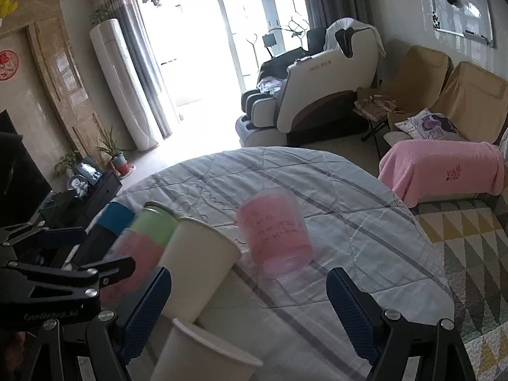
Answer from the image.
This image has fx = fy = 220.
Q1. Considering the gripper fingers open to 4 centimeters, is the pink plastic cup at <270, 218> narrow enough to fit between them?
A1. no

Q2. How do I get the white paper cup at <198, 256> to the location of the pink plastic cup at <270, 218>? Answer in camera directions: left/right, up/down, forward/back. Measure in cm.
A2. 6.2 centimeters to the right, 3.1 centimeters up and 1.3 centimeters forward

